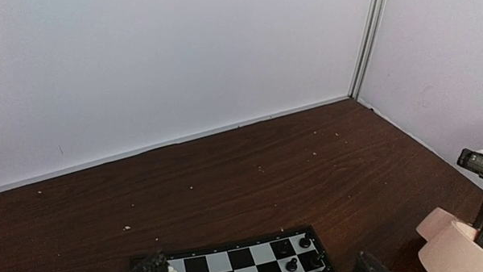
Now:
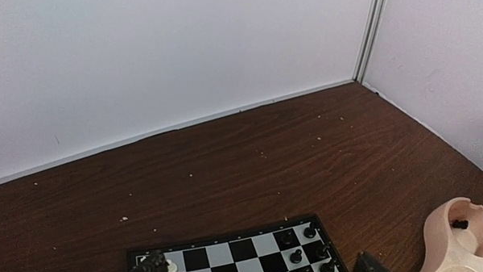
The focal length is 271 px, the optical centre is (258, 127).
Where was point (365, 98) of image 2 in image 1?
[360, 114]
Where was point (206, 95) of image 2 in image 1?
[206, 111]
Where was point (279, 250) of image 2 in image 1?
[276, 259]
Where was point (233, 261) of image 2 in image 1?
[231, 269]
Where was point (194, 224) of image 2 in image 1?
[194, 234]
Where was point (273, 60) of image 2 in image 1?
[271, 77]
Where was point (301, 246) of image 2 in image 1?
[296, 255]
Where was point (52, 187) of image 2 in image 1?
[56, 196]
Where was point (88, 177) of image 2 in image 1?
[92, 187]
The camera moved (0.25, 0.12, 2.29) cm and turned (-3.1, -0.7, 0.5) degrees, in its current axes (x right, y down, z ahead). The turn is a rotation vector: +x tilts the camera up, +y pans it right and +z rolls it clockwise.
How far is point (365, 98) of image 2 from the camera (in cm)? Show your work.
Same point in image 1: (360, 114)
Lens distortion: too large to triangulate
Estimated depth ≈ 74.6 cm
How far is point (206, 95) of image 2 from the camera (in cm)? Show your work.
Same point in image 1: (206, 111)
Lens distortion: small
With the camera's turn undone = (206, 111) rotated by (3.1, 0.7, -0.5) degrees = (209, 97)
Parallax in x = 209 - 206 = 3 px, too small to triangulate
Estimated depth ≈ 59.5 cm
